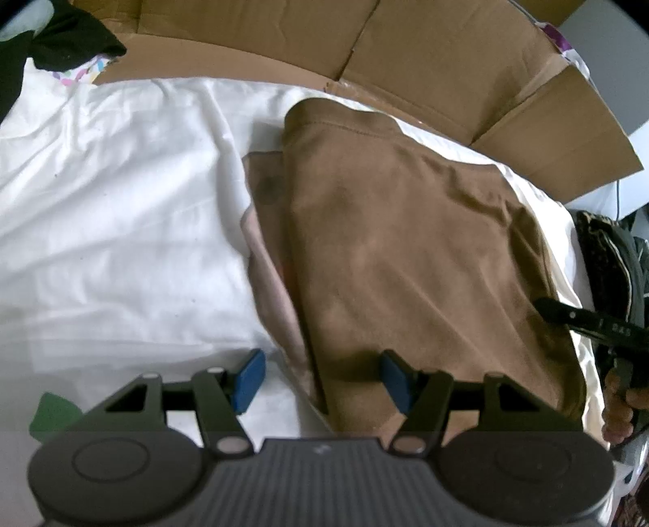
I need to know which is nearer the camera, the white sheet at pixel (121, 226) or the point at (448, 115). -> The white sheet at pixel (121, 226).
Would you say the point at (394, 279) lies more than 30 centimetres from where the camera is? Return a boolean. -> False
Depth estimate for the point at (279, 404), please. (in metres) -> 0.143 metres.
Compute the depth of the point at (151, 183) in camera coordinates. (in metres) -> 0.151 metres.
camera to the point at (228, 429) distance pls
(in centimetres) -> 6.2 centimetres.
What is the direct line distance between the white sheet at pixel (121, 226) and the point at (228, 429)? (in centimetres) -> 13.7 centimetres.
